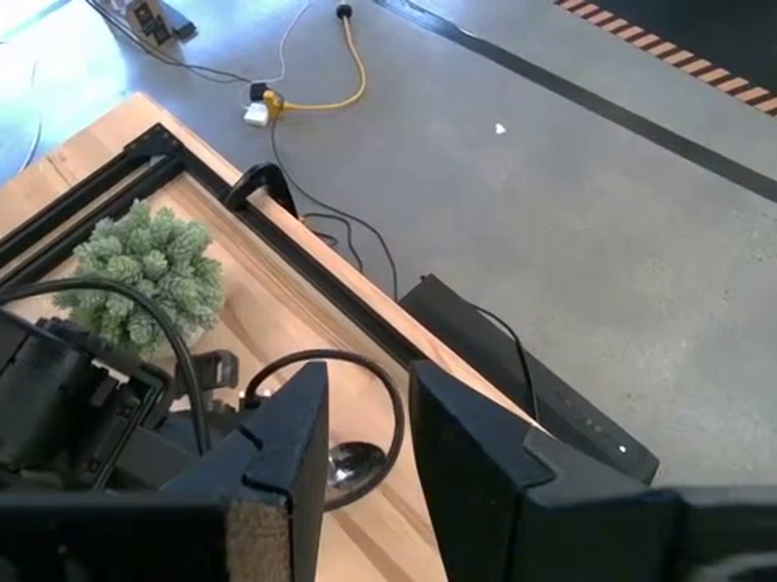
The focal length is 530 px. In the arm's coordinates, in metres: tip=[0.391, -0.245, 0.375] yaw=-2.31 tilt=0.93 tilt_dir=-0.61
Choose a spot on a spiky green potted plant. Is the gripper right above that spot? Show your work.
Spiky green potted plant: at (143, 249)
Spot straight below the gripper: (416, 558)
Error right in the image ≈ -0.209 m
Error up in the image ≈ 0.231 m
Image right, in the arm's axes = (cos(yaw), sin(yaw)) = (cos(-2.31), sin(-2.31)) = (-0.674, -0.739)
Image up, in the arm's axes = (-sin(yaw), cos(yaw)) = (0.739, -0.674)
Move = error right · image right + error up · image up = -0.209 · (-0.674, -0.739) + 0.231 · (0.739, -0.674) = (0.312, -0.001) m
Goal = tip + move = (0.391, -0.245) + (0.312, -0.001) = (0.703, -0.246) m
Length of the move = √(0.312² + (-0.001)²) = 0.312 m
Lined up (within 0.02 m)? 0.312 ≥ 0.02, so no
